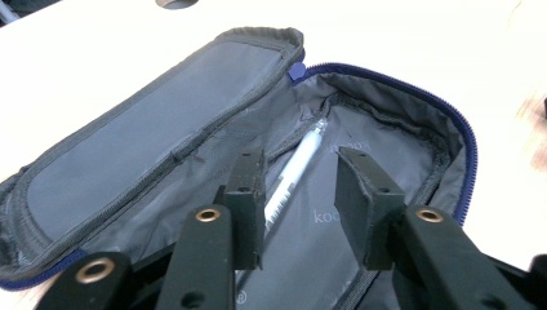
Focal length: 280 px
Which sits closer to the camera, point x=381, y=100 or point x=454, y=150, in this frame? point x=454, y=150
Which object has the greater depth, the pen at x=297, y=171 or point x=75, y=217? pen at x=297, y=171
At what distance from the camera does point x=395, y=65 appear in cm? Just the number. 24.5
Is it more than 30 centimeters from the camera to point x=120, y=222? No.
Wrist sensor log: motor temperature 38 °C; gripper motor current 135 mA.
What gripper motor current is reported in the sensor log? 135 mA
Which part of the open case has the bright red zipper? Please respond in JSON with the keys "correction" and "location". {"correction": "The zipper is blue, not red.", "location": "along the rim of the case"}
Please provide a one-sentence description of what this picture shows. A black two-fingered gripper is positioned over an open grey zippered case containing a white pen, all on a pale surface.
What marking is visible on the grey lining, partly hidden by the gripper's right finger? Pale printed lettering
